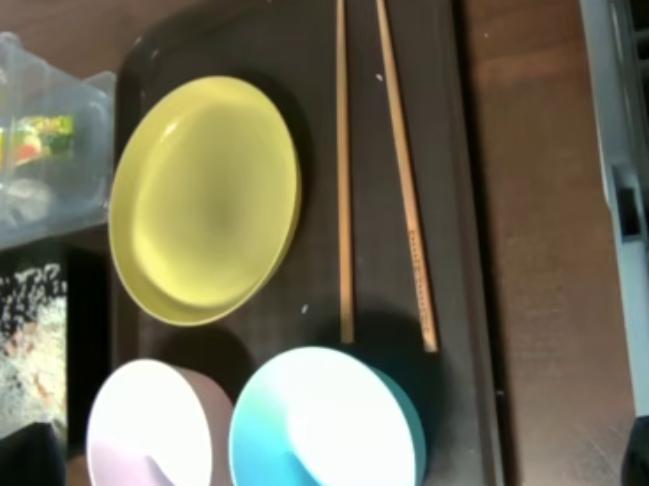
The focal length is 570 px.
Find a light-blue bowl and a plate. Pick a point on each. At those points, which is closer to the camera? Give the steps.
Light-blue bowl: pixel (327, 430), depth ≈ 35.9 cm
Plate: pixel (205, 199), depth ≈ 43.8 cm
Compare the depths: 35.9 < 43.8
Closer: light-blue bowl
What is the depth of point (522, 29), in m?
0.330
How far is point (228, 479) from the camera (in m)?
0.365
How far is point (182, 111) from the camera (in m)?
0.447
